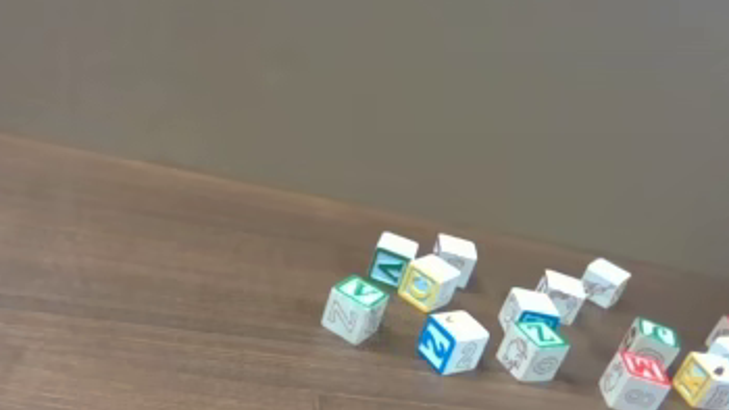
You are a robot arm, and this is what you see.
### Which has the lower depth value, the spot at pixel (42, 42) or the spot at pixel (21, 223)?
the spot at pixel (21, 223)

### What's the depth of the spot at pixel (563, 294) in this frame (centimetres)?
53.5 cm

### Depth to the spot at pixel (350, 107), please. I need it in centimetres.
60.5 cm

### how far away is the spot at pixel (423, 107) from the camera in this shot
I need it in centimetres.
61.4 cm

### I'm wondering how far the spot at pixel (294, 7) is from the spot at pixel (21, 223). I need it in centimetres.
27.2 cm

